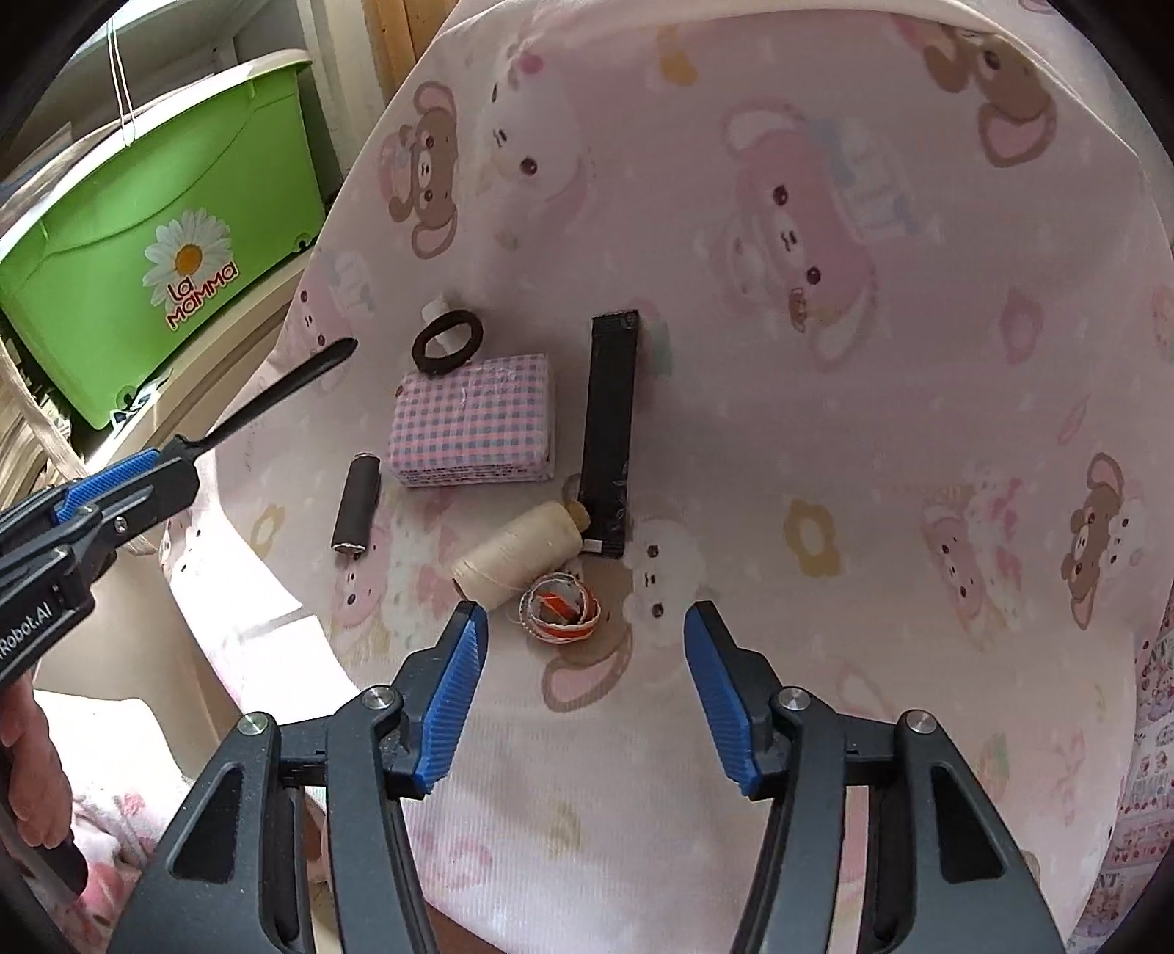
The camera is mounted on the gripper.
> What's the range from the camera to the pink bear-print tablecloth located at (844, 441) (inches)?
6.2 inches
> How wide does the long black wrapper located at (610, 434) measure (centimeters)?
1.8 centimeters
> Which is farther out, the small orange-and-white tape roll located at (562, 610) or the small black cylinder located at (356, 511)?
the small black cylinder
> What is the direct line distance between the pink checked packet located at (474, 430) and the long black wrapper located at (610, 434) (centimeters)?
5.6 centimeters
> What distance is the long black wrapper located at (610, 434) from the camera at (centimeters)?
17.6 centimeters
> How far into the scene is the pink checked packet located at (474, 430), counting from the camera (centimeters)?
18.2 centimeters
